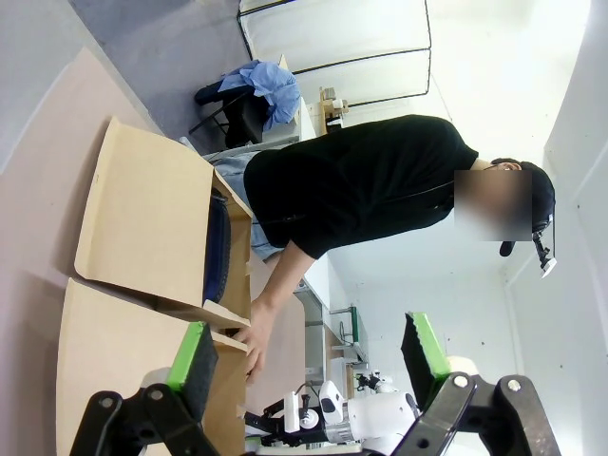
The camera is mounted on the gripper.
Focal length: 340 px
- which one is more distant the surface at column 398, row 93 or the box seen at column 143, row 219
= surface at column 398, row 93
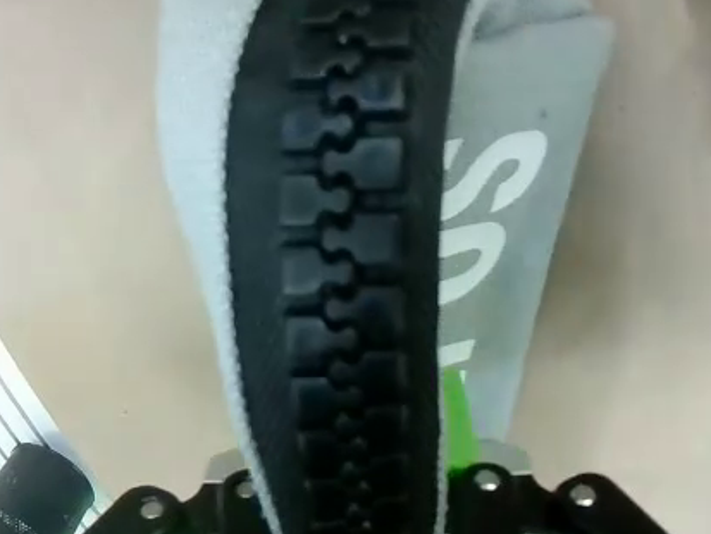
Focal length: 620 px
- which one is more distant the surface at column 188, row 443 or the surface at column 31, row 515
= surface at column 31, row 515
